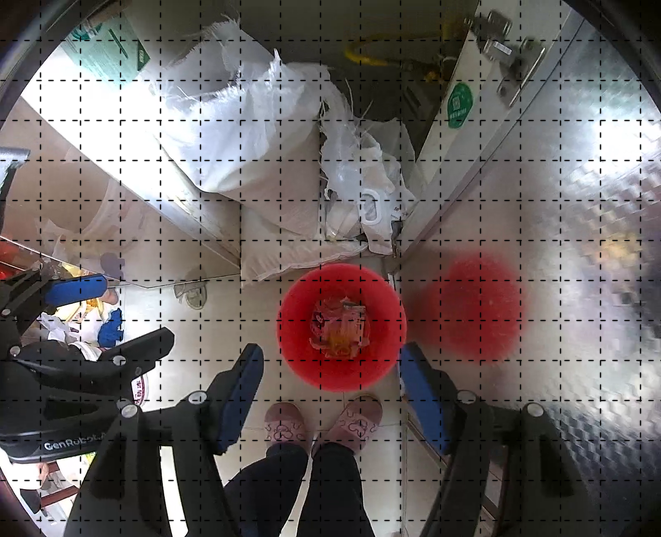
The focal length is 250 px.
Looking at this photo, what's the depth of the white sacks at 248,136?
21.9 cm
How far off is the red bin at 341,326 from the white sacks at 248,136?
45.6 cm
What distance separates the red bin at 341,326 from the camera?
58.1 cm
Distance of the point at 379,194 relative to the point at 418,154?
9.8 cm
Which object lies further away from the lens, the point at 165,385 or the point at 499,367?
the point at 165,385
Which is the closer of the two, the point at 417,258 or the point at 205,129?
the point at 205,129
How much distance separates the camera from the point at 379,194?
39.1 cm
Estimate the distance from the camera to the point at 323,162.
31.1 cm
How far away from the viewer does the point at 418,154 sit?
31.7 cm
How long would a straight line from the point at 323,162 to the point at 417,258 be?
21.0 cm
